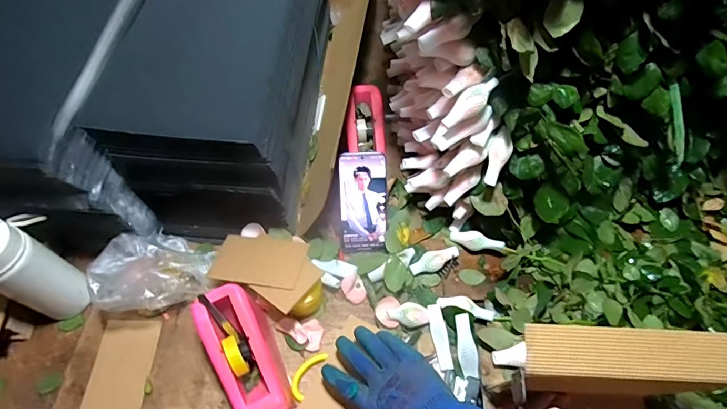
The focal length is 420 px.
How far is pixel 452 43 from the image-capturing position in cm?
51.5

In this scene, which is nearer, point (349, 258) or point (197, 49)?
point (197, 49)

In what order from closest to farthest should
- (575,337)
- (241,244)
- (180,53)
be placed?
(575,337), (180,53), (241,244)

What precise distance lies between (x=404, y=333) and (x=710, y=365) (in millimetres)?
346

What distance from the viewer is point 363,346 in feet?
1.71

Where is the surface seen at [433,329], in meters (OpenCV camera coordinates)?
(0.100, 0.179, 0.601)

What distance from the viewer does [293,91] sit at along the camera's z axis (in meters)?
0.64

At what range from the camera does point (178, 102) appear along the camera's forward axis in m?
0.54

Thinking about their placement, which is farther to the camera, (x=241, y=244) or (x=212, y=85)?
(x=241, y=244)

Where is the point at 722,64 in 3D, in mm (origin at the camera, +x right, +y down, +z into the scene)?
(419, -163, 491)

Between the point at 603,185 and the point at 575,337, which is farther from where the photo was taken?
the point at 603,185

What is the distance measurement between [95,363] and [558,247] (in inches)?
28.18

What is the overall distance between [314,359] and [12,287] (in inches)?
15.33

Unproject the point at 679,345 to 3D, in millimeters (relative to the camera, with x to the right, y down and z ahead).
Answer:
(314, 141, 418)

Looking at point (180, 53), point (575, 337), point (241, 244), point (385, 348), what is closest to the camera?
point (575, 337)

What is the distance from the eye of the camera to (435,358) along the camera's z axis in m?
0.59

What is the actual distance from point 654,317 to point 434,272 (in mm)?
302

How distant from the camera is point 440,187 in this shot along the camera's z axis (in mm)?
642

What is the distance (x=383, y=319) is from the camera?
60.4 centimetres

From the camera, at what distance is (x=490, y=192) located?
63.3 centimetres

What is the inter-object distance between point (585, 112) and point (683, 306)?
0.971 feet

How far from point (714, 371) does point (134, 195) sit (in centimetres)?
73.2

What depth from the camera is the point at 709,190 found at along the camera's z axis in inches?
26.95
